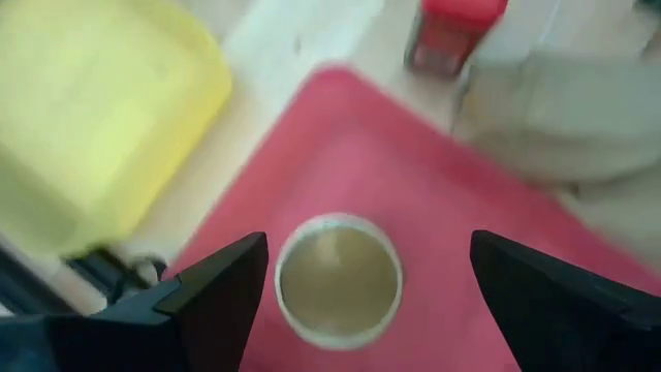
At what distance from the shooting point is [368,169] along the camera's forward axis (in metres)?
0.269

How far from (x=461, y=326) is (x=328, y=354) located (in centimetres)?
10.4

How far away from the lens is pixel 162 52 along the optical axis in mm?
289

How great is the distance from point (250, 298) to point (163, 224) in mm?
217

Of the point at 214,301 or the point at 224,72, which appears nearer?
the point at 214,301

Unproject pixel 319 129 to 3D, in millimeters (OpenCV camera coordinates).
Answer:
(-11, -48, 273)

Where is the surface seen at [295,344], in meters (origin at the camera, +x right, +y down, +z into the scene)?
(-0.029, 0.122, 0.262)

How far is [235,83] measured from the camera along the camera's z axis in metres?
0.283

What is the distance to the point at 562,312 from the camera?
2.72 inches

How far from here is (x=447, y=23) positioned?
19.7cm

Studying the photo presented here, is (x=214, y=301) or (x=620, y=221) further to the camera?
(x=620, y=221)

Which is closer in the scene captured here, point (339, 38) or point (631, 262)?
point (631, 262)

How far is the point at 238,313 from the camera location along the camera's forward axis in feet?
0.287

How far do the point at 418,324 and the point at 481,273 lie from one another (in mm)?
178

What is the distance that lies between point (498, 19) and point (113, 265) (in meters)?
0.324

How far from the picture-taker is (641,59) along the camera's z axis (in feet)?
0.856

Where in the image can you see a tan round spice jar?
(340,279)

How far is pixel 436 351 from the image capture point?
0.255m
